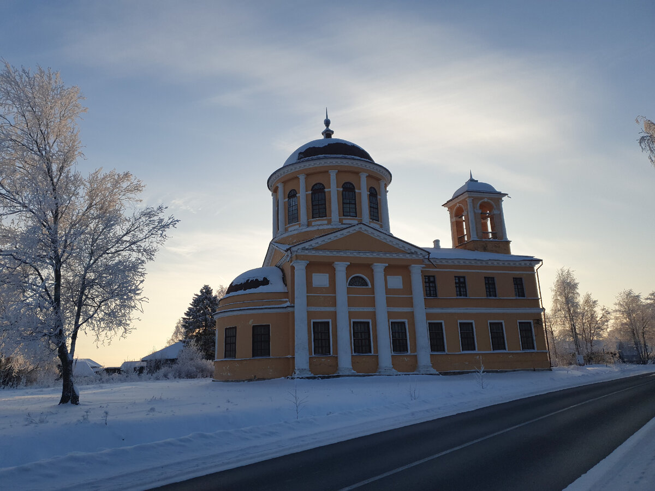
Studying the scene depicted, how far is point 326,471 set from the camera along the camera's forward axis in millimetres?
6754

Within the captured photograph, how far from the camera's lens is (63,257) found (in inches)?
563

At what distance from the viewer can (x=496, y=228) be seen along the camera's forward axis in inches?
1368

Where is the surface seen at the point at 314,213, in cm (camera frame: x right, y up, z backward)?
(-91, 217, -2966)

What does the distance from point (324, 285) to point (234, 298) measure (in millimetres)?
5427

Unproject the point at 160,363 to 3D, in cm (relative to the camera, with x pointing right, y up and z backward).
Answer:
(-1826, -1284, -4766)

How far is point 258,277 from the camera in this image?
1048 inches

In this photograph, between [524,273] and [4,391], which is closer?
[4,391]

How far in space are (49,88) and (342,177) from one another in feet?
59.5

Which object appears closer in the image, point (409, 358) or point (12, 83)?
point (12, 83)

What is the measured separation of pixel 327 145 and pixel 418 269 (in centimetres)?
1103

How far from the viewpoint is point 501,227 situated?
34.8 m

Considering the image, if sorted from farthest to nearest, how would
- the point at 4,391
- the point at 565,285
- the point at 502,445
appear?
the point at 565,285 > the point at 4,391 > the point at 502,445

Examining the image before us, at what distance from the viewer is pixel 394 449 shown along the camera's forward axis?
26.7 feet

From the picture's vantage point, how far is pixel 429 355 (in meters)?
26.0

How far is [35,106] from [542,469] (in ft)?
58.7

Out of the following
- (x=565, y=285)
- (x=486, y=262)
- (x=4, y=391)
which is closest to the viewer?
(x=4, y=391)

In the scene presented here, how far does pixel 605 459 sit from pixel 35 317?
14.6 metres

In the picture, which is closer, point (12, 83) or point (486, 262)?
point (12, 83)

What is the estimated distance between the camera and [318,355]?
80.0 ft

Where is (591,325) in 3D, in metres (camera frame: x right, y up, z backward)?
(32.64, -9.96, -54.00)

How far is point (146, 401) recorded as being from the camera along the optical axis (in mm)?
14828

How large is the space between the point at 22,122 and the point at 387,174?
73.9ft
